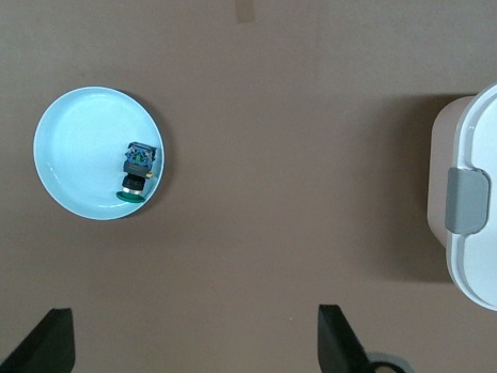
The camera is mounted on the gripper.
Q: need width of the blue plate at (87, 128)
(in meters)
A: about 0.184 meters
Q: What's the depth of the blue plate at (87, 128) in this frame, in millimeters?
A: about 574 millimeters
